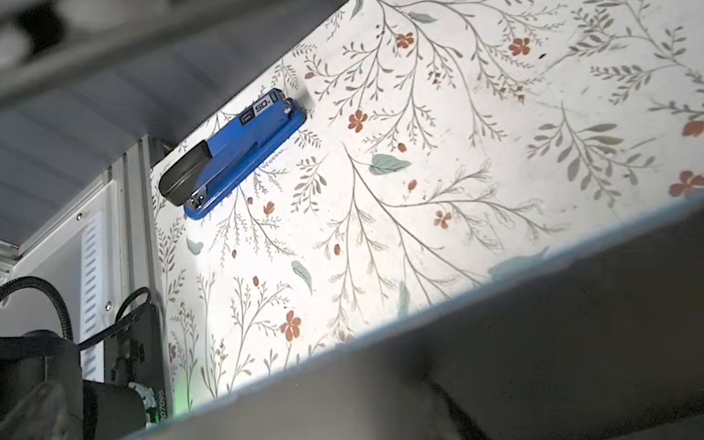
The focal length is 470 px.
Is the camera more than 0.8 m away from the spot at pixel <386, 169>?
no
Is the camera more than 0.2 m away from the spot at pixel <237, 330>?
yes
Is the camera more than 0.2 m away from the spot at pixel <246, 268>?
yes
